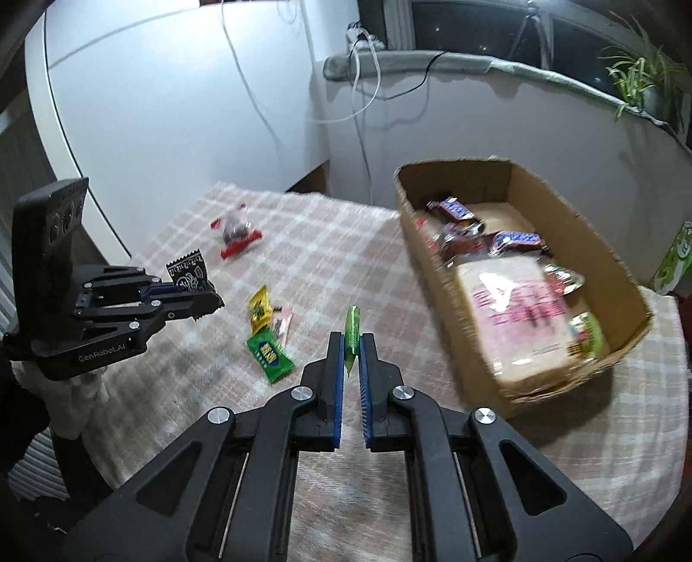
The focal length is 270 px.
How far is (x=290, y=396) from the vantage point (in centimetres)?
7.7

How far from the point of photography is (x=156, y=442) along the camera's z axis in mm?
146

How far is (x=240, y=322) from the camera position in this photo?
0.23 m

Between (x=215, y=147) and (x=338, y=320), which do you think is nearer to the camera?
(x=338, y=320)

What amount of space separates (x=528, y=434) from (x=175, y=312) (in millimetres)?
259

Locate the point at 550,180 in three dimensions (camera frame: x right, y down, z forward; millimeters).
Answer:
(476, -216, 463)

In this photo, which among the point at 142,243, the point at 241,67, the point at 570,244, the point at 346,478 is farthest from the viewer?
the point at 241,67

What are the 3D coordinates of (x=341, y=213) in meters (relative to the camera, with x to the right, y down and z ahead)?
(-0.008, -0.074, 0.327)

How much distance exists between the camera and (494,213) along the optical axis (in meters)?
0.28

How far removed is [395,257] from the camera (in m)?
0.26

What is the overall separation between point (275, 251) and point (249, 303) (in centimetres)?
7.5

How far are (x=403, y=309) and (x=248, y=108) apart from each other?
1.721 feet

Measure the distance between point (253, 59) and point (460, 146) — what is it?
520 mm

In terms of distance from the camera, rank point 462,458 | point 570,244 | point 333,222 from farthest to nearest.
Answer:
point 333,222, point 570,244, point 462,458

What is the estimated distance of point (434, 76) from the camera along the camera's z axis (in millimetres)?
457

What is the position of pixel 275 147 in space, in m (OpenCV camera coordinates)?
(-0.174, -0.302, 0.576)

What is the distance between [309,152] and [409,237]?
557 mm

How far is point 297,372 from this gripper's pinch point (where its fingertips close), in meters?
0.08

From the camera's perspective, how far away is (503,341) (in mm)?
133

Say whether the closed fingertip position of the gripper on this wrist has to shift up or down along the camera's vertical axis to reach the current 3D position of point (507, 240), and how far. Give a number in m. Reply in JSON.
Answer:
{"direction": "up", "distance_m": 0.067}

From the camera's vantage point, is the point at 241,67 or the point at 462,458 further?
the point at 241,67

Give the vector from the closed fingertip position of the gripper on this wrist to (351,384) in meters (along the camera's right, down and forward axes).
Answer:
(0.002, 0.044, 0.051)

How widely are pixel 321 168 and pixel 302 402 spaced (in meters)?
0.81

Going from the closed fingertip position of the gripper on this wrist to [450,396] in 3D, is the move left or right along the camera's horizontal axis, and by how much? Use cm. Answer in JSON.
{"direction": "right", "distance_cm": 7.1}

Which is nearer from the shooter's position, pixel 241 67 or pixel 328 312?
pixel 328 312

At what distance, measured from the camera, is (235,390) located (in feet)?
0.60

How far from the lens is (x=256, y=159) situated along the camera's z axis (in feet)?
1.78
